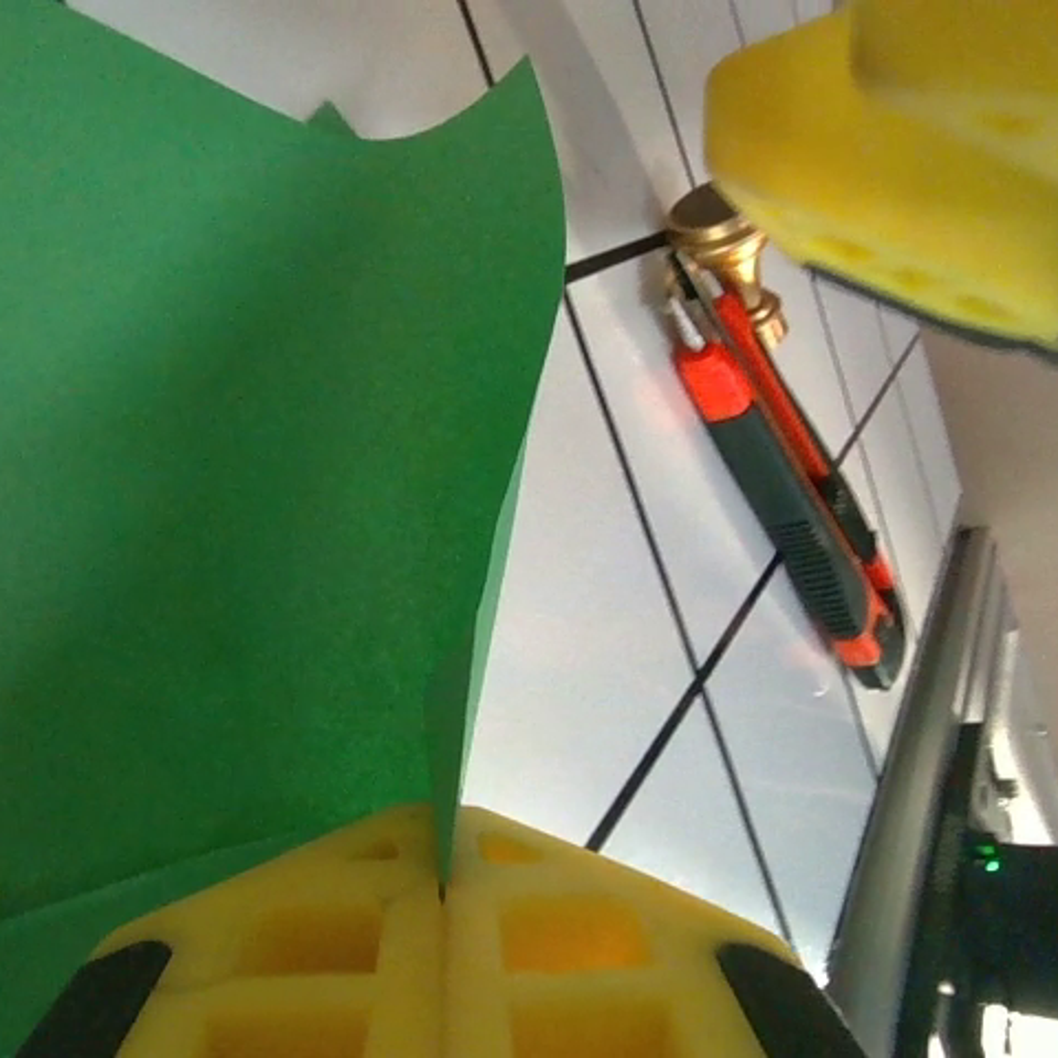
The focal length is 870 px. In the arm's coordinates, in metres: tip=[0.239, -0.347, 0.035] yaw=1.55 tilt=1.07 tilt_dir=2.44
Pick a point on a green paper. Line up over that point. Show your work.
Green paper: pixel (217, 342)
Where the gripper would land: (259, 841)
Error right in the picture ~ -0.015 m
Error up in the picture ~ 0.064 m
Picture right, in the arm's axes = (cos(yaw), sin(yaw)) = (cos(1.55), sin(1.55)) = (0.021, 1.000)
Picture up, in the arm's axes = (-sin(yaw), cos(yaw)) = (-1.000, 0.021)
Move = error right * picture right + error up * picture up = -0.015 * (0.021, 1.000) + 0.064 * (-1.000, 0.021) = (-0.064, -0.014) m
Goal = tip + move = (0.239, -0.347) + (-0.064, -0.014) = (0.175, -0.361) m
Distance to move = sqrt((-0.064)**2 + (-0.014)**2) = 0.066 m
Lined up to begin with (within 0.02 m)? 0.066 >= 0.02, so no
